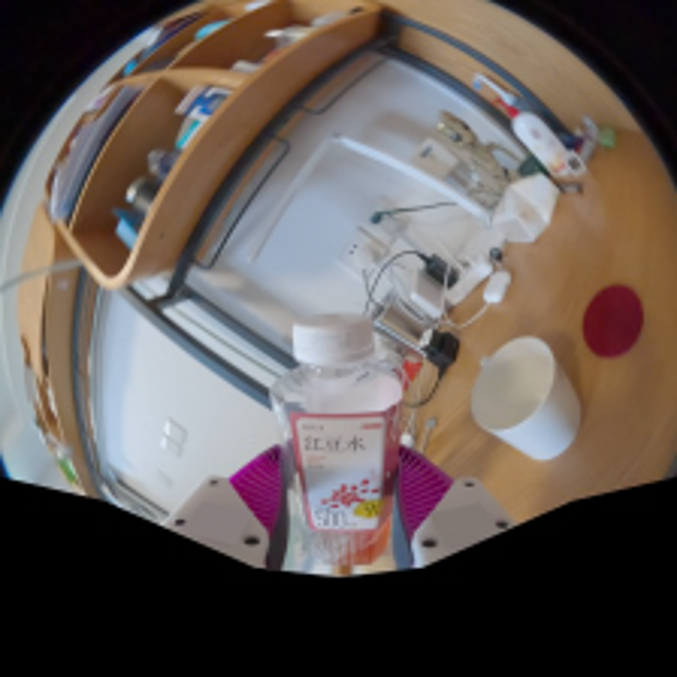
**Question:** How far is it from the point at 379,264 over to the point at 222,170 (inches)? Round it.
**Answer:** 14

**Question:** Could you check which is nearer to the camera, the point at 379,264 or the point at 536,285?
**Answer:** point at 536,285

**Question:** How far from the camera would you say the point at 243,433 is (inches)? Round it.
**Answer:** 28

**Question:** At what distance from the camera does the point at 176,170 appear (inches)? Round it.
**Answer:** 10

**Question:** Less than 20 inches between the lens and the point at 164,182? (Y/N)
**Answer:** Y.

